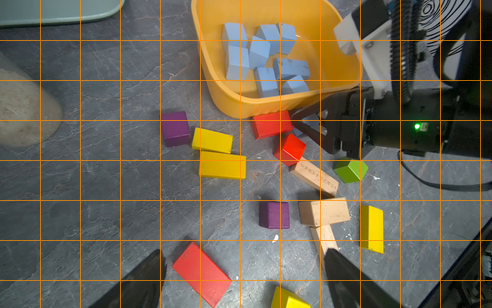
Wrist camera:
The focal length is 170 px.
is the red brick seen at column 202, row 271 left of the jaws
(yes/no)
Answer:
Yes
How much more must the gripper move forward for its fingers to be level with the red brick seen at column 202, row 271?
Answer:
4.8 cm
